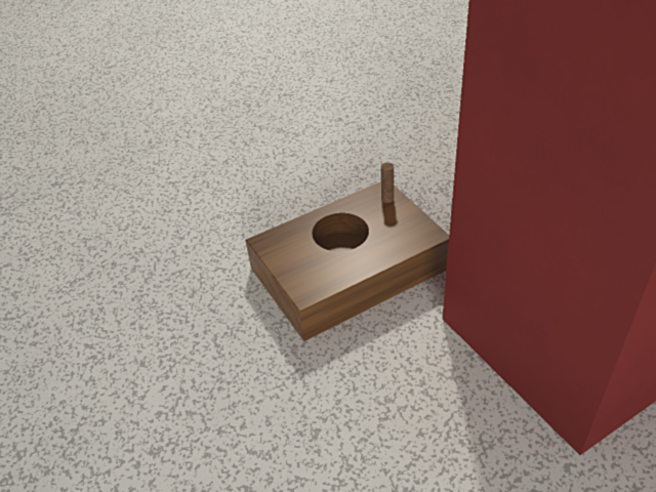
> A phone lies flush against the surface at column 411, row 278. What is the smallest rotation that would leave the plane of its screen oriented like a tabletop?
About 90°.
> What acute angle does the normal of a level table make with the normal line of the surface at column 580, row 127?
About 90°.
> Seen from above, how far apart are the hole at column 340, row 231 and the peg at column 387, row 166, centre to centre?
About 2.9 cm.
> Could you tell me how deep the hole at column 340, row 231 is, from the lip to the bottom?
About 1.1 cm.
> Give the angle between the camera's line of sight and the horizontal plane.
About 44°.
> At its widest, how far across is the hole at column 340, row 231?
About 2.4 cm.
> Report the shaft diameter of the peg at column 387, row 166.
About 0.6 cm.
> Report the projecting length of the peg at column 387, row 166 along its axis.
About 1.8 cm.
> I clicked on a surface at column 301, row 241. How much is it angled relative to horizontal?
About 0°.
